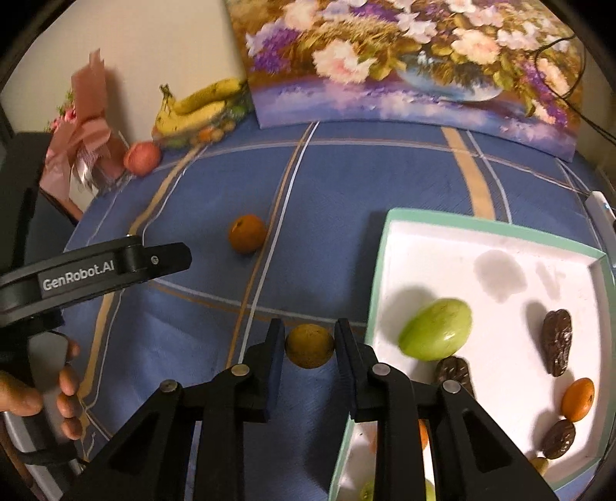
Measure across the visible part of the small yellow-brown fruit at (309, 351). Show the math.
Actual span ~ 2.4 cm
Edge pixels: (309, 323), (309, 369)
Span in pixels = 369 - 323 = 46 px
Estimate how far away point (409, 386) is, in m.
0.066
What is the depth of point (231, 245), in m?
0.212
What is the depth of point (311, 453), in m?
0.127
